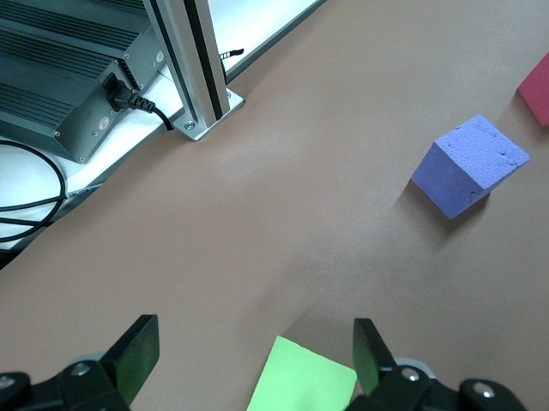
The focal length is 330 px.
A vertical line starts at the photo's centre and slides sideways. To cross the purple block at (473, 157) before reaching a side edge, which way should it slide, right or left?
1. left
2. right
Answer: 2.
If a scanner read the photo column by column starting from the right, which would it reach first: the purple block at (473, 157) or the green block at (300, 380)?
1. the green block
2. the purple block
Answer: 2.
